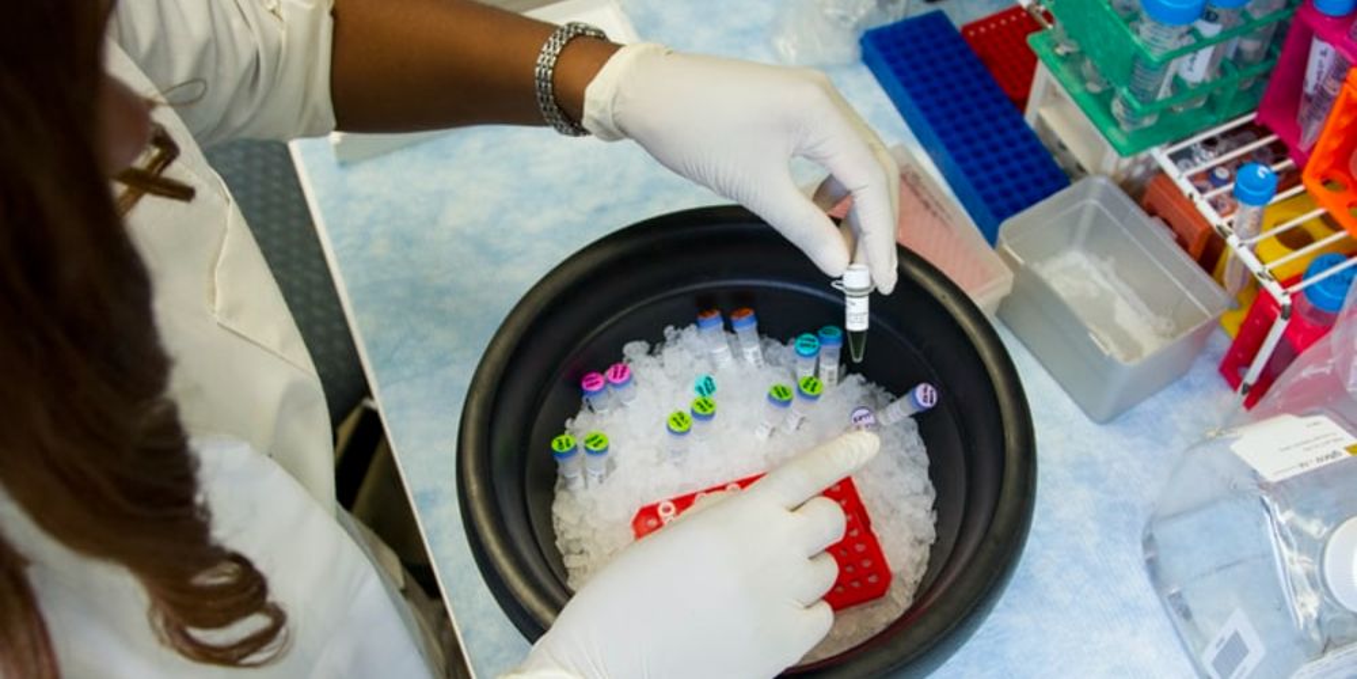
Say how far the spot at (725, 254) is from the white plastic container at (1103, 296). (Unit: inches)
Roughly 9 inches.

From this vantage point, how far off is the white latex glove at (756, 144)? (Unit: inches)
Roughly 32 inches.

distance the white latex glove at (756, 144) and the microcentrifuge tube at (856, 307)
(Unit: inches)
Roughly 4 inches.

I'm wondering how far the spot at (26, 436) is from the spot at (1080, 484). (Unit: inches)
Roughly 20 inches.

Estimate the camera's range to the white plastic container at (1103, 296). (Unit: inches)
Roughly 36 inches.

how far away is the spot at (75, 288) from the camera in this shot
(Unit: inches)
Roughly 22 inches.

